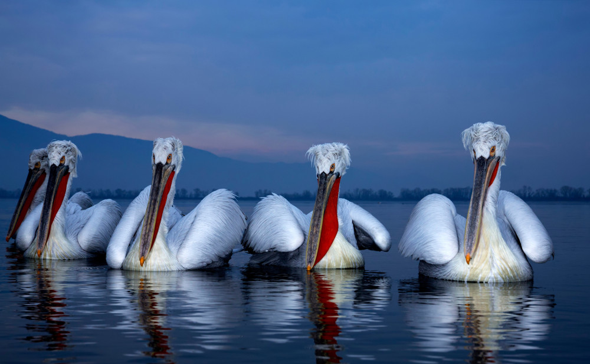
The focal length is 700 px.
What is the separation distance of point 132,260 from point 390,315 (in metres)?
3.20

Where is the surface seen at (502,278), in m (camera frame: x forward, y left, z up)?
(6.22, -1.86, -0.86)

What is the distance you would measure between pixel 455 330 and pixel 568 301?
1.64 meters

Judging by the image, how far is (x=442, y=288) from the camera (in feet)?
19.8

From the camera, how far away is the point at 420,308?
5.00m

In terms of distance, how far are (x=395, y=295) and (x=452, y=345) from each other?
6.21 ft

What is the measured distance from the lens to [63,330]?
4129mm

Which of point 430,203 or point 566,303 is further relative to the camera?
point 430,203

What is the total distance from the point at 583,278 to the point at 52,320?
16.2 ft

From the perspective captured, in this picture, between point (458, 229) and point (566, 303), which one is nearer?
point (566, 303)

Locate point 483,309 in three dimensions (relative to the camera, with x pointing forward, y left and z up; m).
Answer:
(4.93, -1.33, -0.90)

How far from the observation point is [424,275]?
273 inches

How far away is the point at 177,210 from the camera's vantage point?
8.74 metres

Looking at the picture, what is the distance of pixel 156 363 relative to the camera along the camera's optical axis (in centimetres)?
338

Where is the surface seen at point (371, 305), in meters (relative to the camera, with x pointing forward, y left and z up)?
(5.15, -0.57, -0.91)

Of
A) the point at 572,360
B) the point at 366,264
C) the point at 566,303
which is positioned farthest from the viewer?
the point at 366,264

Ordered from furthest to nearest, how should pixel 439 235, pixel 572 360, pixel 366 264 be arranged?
pixel 366 264
pixel 439 235
pixel 572 360

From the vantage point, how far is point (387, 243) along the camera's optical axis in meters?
7.50

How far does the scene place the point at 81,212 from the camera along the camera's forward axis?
369 inches

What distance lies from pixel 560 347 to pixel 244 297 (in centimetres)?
251

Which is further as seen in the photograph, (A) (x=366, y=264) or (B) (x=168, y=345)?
(A) (x=366, y=264)

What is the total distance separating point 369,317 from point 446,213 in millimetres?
2315

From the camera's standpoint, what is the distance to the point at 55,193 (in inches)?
328
